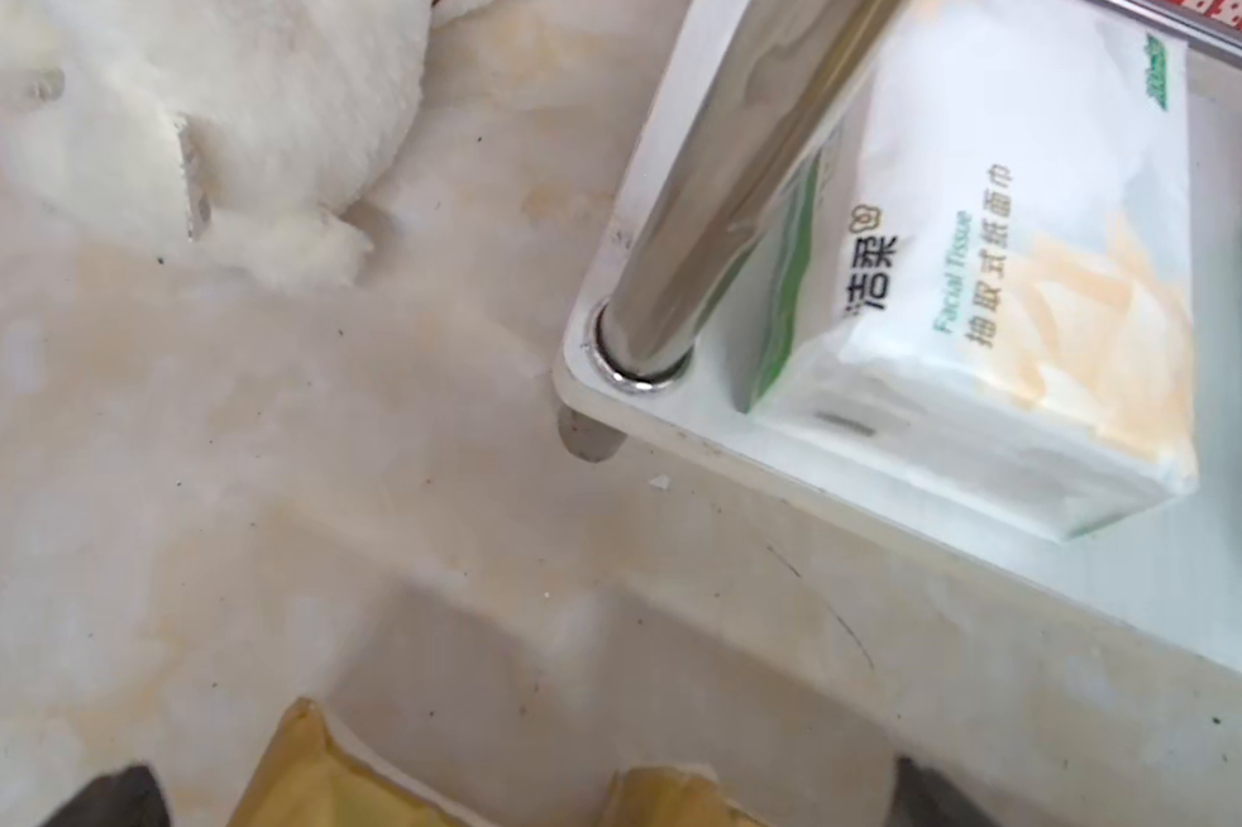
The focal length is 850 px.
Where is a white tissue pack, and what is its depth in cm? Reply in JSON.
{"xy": [983, 355], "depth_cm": 18.6}
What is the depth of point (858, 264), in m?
0.197
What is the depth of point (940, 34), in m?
0.228
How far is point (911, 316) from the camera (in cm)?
18.8
